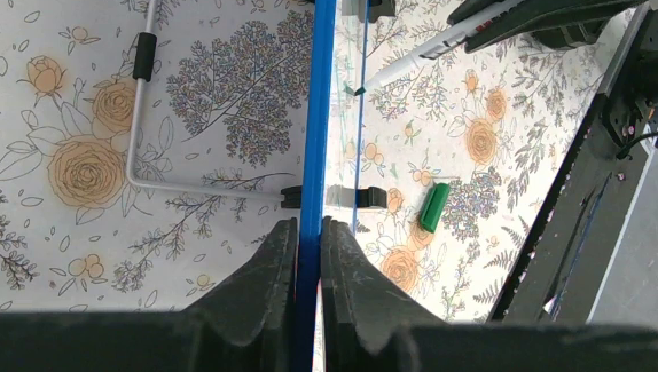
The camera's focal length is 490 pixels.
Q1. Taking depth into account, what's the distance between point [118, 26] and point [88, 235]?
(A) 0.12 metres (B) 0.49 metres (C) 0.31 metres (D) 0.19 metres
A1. (A)

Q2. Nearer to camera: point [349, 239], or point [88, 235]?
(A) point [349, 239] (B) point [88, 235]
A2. (A)

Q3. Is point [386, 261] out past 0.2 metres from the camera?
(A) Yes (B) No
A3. (A)

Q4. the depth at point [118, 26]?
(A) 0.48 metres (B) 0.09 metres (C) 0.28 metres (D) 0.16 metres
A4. (C)

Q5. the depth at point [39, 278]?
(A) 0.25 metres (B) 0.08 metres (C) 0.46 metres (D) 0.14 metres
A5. (A)

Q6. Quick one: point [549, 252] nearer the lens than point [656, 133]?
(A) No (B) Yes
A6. (B)

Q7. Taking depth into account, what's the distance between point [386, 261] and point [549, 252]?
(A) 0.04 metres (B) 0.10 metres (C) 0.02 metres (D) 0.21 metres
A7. (D)

